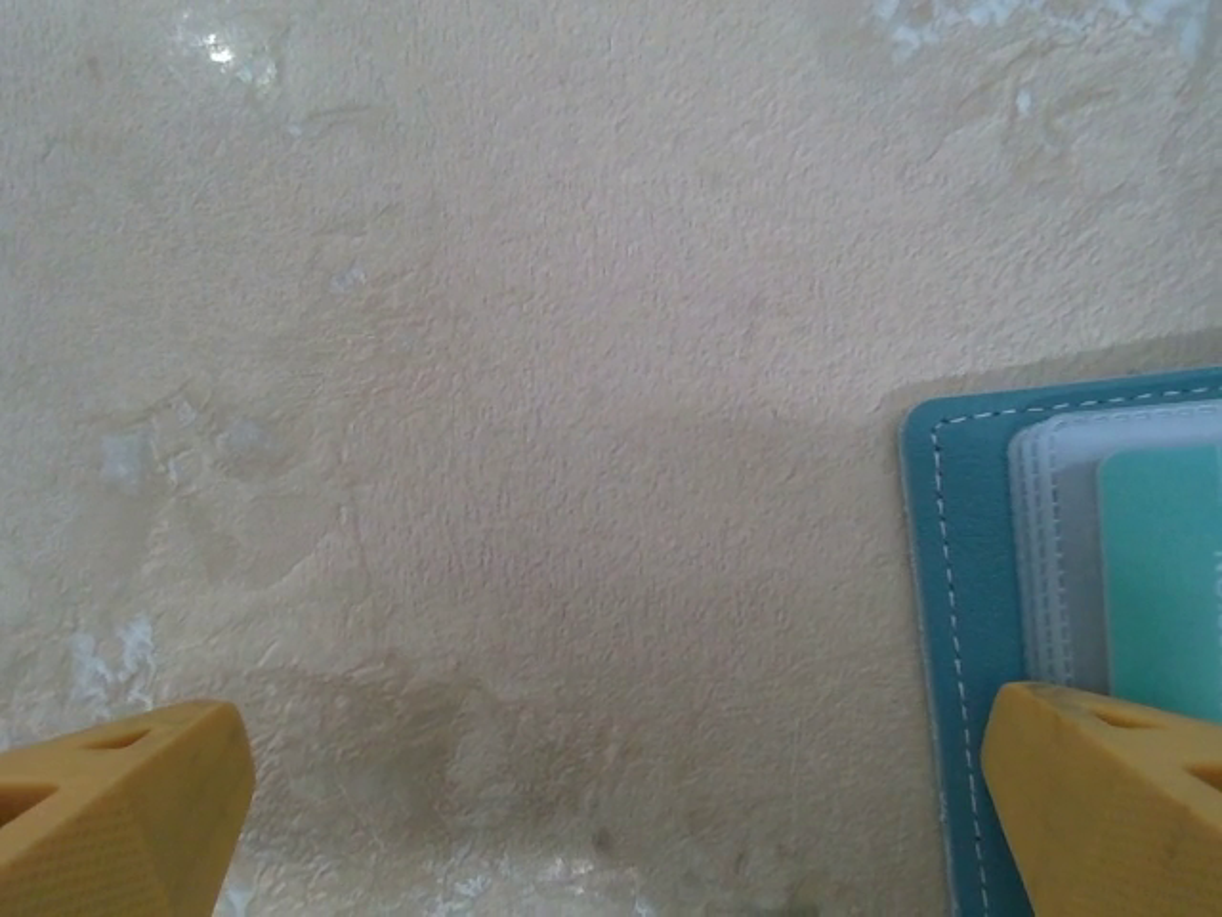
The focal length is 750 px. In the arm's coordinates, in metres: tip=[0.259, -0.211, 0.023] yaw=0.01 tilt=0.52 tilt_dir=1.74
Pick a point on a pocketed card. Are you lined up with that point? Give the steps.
Pocketed card: at (1058, 453)
Where the gripper would land: (615, 705)
Error right in the image ≈ 0.053 m
Error up in the image ≈ 0.033 m
Image right, in the arm's axes = (cos(yaw), sin(yaw)) = (cos(0.01), sin(0.01)) = (1.000, 0.010)
Image up, in the arm's axes = (-sin(yaw), cos(yaw)) = (-0.010, 1.000)
Move = error right × image right + error up × image up = 0.053 × (1.000, 0.010) + 0.033 × (-0.010, 1.000) = (0.053, 0.034) m
Goal = tip + move = (0.259, -0.211) + (0.053, 0.034) = (0.312, -0.177) m
Distance to move = √(0.053² + 0.034²) = 0.063 m
Lined up (within 0.02 m)? 0.063 ≥ 0.02, so no
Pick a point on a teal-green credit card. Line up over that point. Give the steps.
Teal-green credit card: at (1159, 495)
Where the gripper would land: (615, 705)
Error right in the image ≈ 0.064 m
Error up in the image ≈ 0.028 m
Image right, in the arm's axes = (cos(yaw), sin(yaw)) = (cos(0.01), sin(0.01)) = (1.000, 0.010)
Image up, in the arm's axes = (-sin(yaw), cos(yaw)) = (-0.010, 1.000)
Move = error right × image right + error up × image up = 0.064 × (1.000, 0.010) + 0.028 × (-0.010, 1.000) = (0.064, 0.029) m
Goal = tip + move = (0.259, -0.211) + (0.064, 0.029) = (0.323, -0.182) m
Distance to move = √(0.064² + 0.029²) = 0.070 m
Already lined up (within 0.02 m)? 0.070 ≥ 0.02, so no
